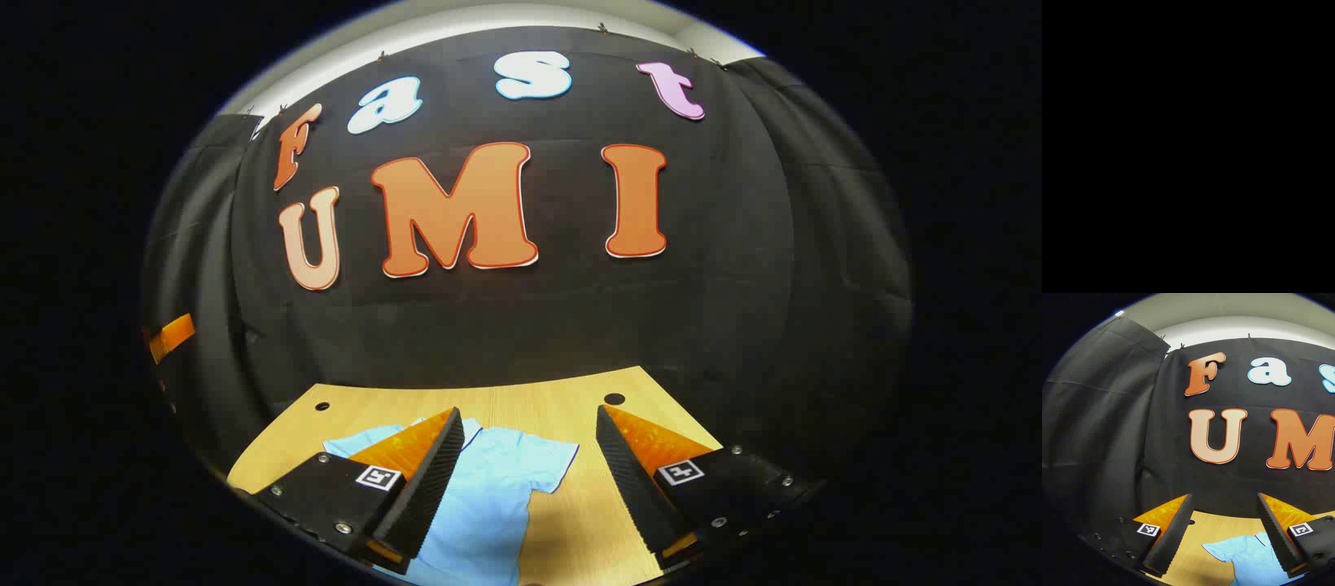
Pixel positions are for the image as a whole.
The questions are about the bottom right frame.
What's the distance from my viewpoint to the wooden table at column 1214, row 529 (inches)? 20.4 in
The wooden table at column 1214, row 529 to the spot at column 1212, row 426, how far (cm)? 62.6 cm
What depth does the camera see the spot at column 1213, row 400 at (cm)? 68.5 cm
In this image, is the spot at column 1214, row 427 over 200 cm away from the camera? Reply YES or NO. NO
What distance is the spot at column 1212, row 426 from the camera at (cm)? 67.9 cm
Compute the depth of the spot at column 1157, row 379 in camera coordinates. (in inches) 32.3 in
